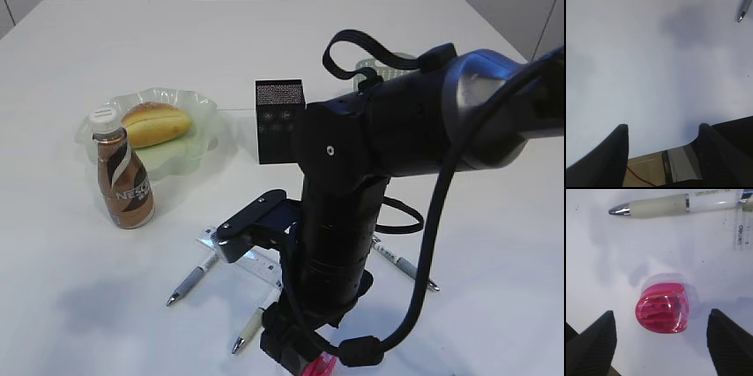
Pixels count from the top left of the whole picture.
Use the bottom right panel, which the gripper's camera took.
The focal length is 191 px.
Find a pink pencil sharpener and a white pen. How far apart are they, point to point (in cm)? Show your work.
Pink pencil sharpener: at (663, 307), depth ≈ 14.3 cm
White pen: at (673, 204), depth ≈ 12.7 cm
Gap across the image ≈ 7.1 cm
Depth gap = 14.3 − 12.7 = 1.6 cm
Straight-line distance = √(gap across the image² + depth gap²) = √(7.1² + 1.6²) = 7.3 cm
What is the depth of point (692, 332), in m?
0.166
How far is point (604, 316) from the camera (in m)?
0.106
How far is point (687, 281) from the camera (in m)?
0.152
